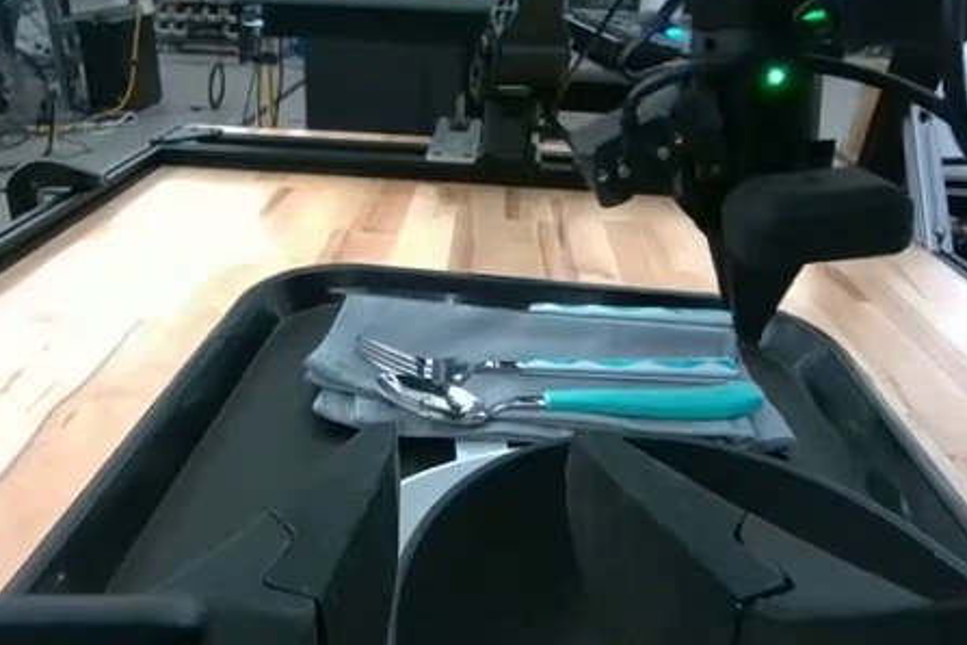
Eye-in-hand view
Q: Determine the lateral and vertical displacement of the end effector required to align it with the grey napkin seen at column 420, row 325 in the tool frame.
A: left by 0.5 in, down by 3.4 in
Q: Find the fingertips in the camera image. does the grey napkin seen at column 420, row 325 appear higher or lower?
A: higher
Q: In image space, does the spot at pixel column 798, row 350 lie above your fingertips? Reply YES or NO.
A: YES
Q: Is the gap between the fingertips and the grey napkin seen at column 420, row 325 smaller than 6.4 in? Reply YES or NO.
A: NO
